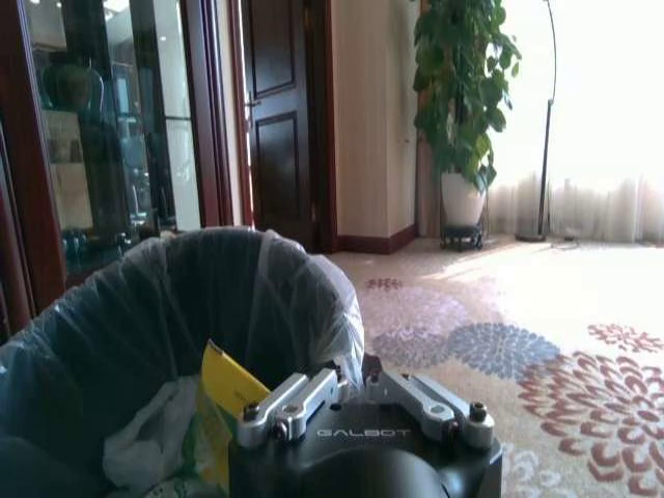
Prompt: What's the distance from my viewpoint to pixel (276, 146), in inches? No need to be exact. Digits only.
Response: 105

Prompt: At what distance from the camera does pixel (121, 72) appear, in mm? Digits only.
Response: 839

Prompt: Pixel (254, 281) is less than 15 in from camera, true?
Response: yes

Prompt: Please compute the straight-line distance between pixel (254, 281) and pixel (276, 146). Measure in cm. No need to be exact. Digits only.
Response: 255

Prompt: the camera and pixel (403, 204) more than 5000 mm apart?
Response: no

